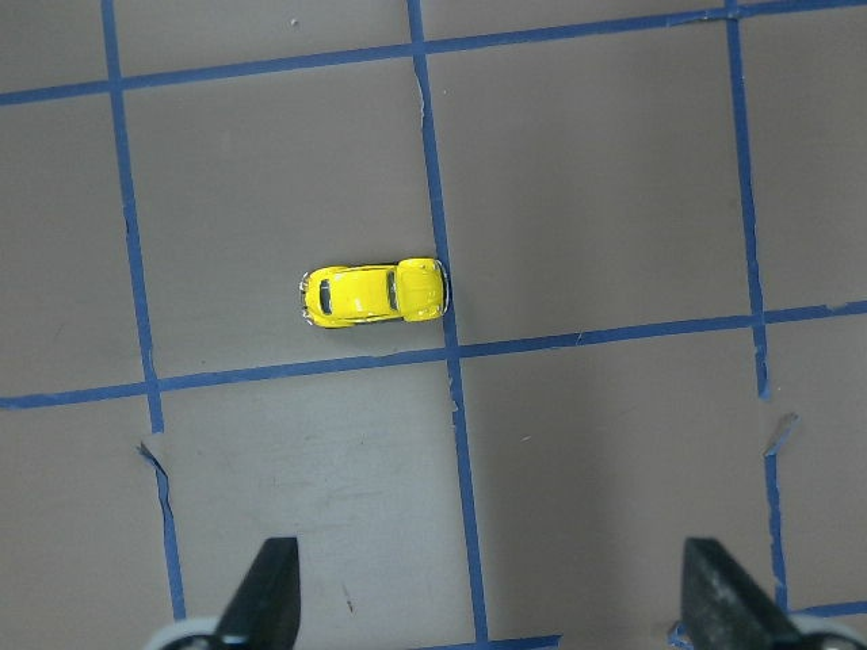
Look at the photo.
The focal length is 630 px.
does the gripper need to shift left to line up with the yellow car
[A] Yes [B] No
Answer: A
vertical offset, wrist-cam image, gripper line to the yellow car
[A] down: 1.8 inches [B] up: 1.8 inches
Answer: B
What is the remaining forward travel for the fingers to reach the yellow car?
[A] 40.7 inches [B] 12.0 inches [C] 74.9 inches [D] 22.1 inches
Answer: B
